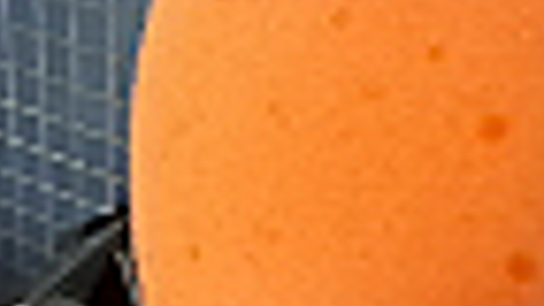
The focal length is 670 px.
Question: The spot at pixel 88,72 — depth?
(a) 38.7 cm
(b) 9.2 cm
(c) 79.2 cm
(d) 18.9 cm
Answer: c

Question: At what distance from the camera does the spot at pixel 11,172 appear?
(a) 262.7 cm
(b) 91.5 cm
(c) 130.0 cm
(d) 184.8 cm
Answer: b

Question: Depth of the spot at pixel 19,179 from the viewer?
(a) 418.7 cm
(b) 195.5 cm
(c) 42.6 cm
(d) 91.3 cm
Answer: d

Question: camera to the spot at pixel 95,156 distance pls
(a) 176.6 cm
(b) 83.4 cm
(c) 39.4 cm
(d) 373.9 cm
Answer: b

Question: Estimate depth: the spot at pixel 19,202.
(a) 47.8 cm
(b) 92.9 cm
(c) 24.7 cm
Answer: b

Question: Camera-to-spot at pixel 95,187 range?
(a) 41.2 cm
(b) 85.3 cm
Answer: b

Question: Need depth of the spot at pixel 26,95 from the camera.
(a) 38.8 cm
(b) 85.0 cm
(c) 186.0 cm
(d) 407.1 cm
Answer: b

